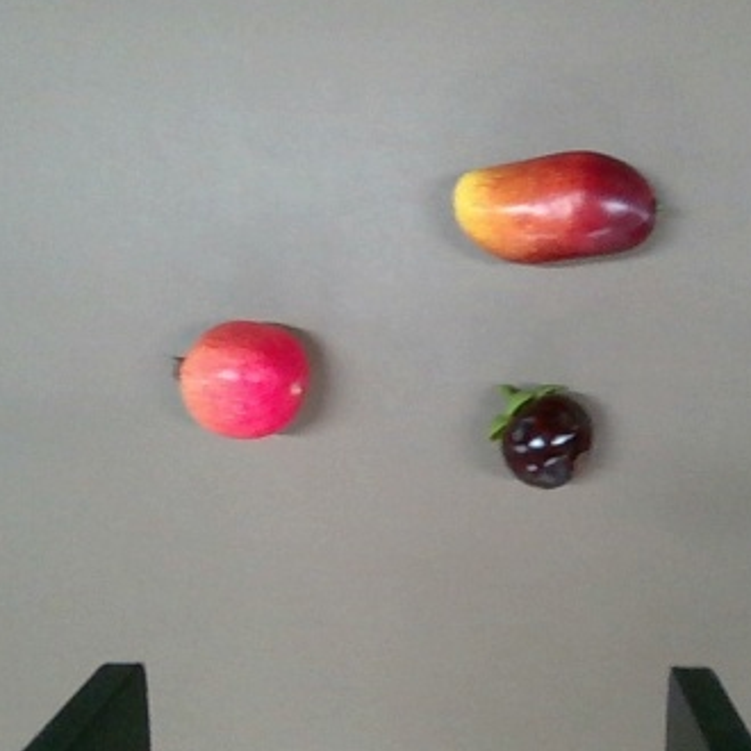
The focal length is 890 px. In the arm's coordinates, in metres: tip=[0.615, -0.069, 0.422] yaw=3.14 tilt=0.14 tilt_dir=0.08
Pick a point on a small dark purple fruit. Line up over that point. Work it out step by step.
Small dark purple fruit: pixel (547, 435)
Spot straight below the gripper: (533, 417)
Error right in the picture: about 0.008 m
Error up in the picture: about -0.011 m
Picture right, in the arm's axes = (cos(yaw), sin(yaw)) = (cos(3.14), sin(3.14)) = (-1.000, 0.002)
Picture up, in the arm's axes = (-sin(yaw), cos(yaw)) = (-0.002, -1.000)
Move = error right * picture right + error up * picture up = 0.008 * (-1.000, 0.002) + (-0.011) * (-0.002, -1.000) = (-0.008, 0.011) m
New position = tip + move = (0.615, -0.069) + (-0.008, 0.011) = (0.607, -0.058) m
Distance to move = sqrt((-0.008)^2 + 0.011^2) = 0.014 m
Already lined up (within 0.02 m)? 0.014 < 0.02, so yes
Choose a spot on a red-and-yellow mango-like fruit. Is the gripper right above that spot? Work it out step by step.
Red-and-yellow mango-like fruit: pixel (556, 208)
Spot straight below the gripper: (533, 417)
Error right in the picture: about 0.016 m
Error up in the picture: about 0.125 m
Picture right, in the arm's axes = (cos(yaw), sin(yaw)) = (cos(3.14), sin(3.14)) = (-1.000, 0.002)
Picture up, in the arm's axes = (-sin(yaw), cos(yaw)) = (-0.002, -1.000)
Move = error right * picture right + error up * picture up = 0.016 * (-1.000, 0.002) + 0.125 * (-0.002, -1.000) = (-0.016, -0.125) m
New position = tip + move = (0.615, -0.069) + (-0.016, -0.125) = (0.599, -0.194) m
Distance to move = sqrt((-0.016)^2 + (-0.125)^2) = 0.126 m
Lined up (within 0.02 m)? 0.126 >= 0.02, so no
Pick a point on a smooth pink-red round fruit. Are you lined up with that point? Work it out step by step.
Smooth pink-red round fruit: pixel (242, 381)
Spot straight below the gripper: (533, 417)
Error right in the picture: about -0.178 m
Error up in the picture: about 0.026 m
Picture right, in the arm's axes = (cos(yaw), sin(yaw)) = (cos(3.14), sin(3.14)) = (-1.000, 0.002)
Picture up, in the arm's axes = (-sin(yaw), cos(yaw)) = (-0.002, -1.000)
Move = error right * picture right + error up * picture up = -0.178 * (-1.000, 0.002) + 0.026 * (-0.002, -1.000) = (0.178, -0.026) m
New position = tip + move = (0.615, -0.069) + (0.178, -0.026) = (0.793, -0.095) m
Distance to move = sqrt(0.178^2 + (-0.026)^2) = 0.180 m
Lined up (within 0.02 m)? 0.180 >= 0.02, so no
